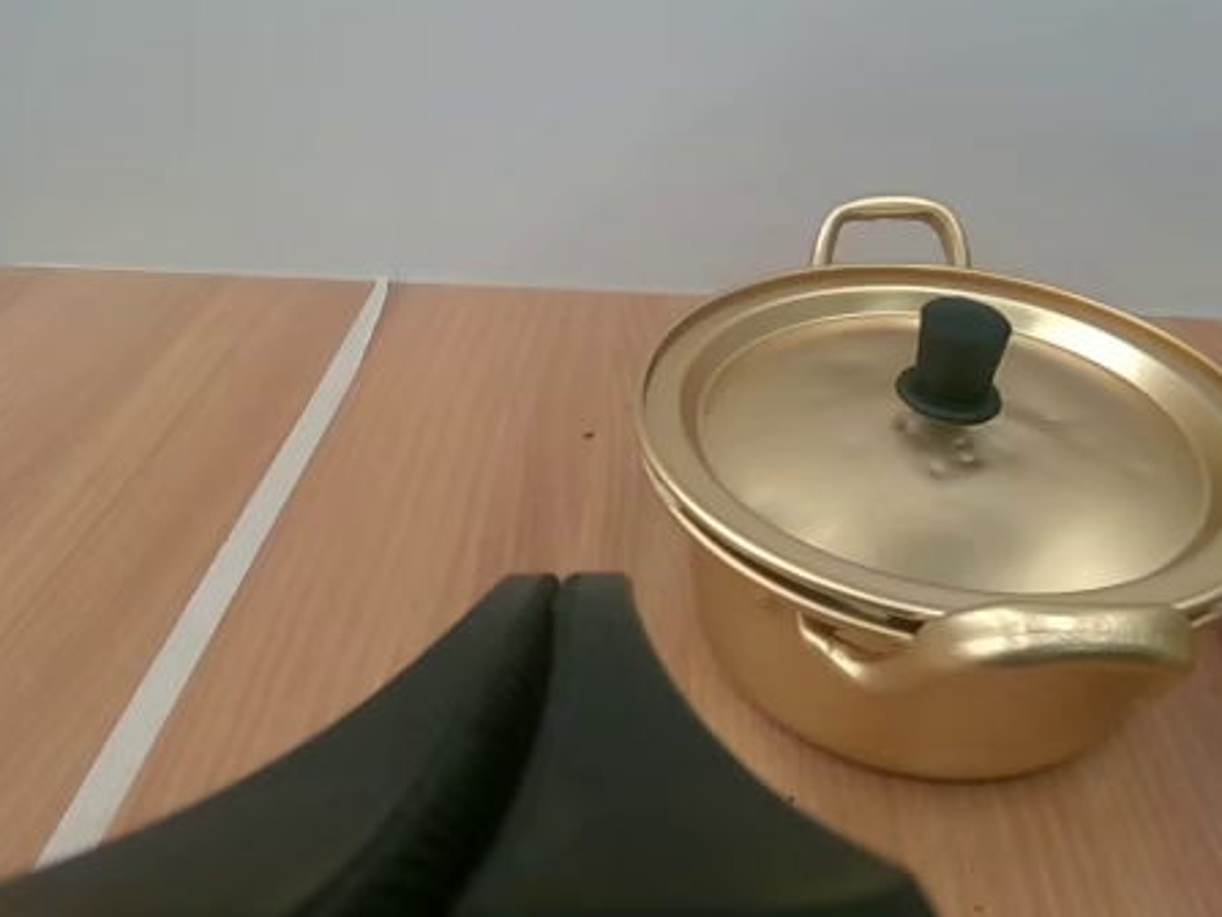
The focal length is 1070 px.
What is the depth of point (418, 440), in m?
0.397
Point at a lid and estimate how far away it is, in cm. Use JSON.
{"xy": [926, 440], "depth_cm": 27.1}
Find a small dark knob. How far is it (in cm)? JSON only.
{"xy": [961, 337], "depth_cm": 27.0}
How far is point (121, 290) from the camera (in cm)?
48.9
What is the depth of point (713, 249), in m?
0.492
